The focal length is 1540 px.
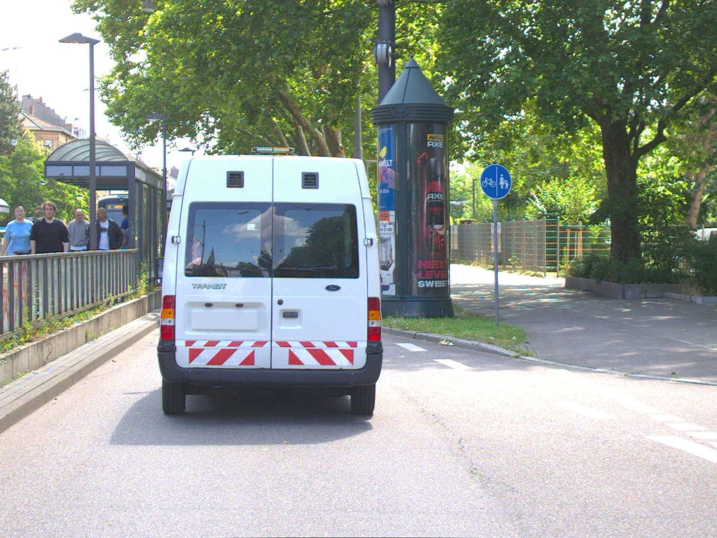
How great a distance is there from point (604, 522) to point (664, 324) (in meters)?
19.4

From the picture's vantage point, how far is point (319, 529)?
8518 millimetres

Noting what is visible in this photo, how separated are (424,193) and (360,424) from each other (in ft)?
58.8

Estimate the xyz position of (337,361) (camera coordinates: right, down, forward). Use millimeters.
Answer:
(-174, 756, 12678)

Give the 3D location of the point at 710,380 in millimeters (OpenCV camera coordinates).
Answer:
(4253, 1342, 18613)

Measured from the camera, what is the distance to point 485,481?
10351 mm

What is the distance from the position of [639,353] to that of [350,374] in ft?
32.9

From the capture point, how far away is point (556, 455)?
1163 cm

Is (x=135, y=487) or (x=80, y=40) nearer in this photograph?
(x=135, y=487)

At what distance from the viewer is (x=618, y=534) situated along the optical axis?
8.46 m

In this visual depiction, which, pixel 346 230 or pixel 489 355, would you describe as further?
pixel 489 355

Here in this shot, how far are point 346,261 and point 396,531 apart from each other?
6.97 metres

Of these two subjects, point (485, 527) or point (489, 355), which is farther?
point (489, 355)

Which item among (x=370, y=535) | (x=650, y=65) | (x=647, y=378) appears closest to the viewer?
(x=370, y=535)

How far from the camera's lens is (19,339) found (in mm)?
15822

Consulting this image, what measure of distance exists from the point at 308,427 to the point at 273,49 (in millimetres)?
31001

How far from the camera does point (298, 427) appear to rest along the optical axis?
13.3 meters

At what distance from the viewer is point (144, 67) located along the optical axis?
66004 mm

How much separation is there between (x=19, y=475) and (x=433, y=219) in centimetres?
2121

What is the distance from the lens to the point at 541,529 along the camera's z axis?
8.55m

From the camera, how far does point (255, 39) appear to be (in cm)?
3981

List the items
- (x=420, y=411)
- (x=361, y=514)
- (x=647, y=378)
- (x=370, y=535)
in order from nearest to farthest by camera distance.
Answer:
1. (x=370, y=535)
2. (x=361, y=514)
3. (x=420, y=411)
4. (x=647, y=378)

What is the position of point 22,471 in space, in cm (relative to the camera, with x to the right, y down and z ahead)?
(-229, 137, 1045)
